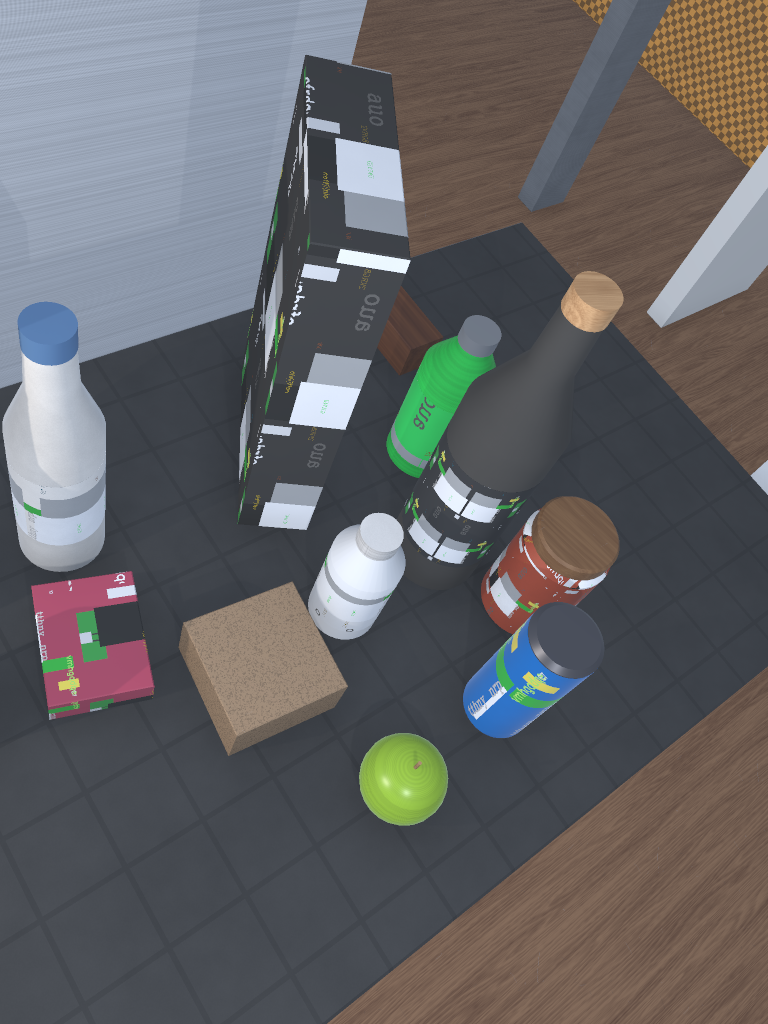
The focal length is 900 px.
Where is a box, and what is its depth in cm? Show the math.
Position in the image: (92, 644)
Edge pixels: (83, 578), (102, 708)
Apparent span = sqrt((102 - 83)^2 + (708 - 578)^2) = 131 px
Actual span ≈ 9.1 cm
Depth = focal length * actual span / apparent span = 900 * 9.1 / 131 = 62.5 cm
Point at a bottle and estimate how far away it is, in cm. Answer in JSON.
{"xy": [440, 392], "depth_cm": 68.9}
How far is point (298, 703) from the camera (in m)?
0.598
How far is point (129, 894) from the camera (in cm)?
55.5
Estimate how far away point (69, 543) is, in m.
0.618
